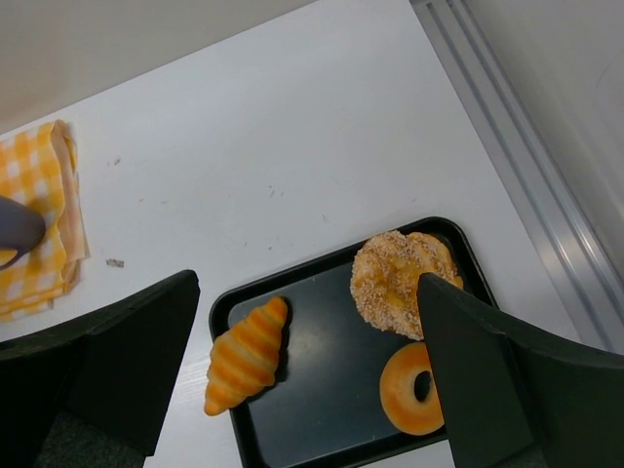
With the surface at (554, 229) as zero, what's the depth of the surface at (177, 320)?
Roughly -34.2 cm

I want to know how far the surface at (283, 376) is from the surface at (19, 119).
Roughly 62.3 cm

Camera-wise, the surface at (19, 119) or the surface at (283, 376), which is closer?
The surface at (283, 376)

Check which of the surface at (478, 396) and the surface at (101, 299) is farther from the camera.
The surface at (101, 299)

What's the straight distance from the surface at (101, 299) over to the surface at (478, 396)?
Roughly 59.1 cm

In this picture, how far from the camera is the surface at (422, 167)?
Roughly 51.9 cm

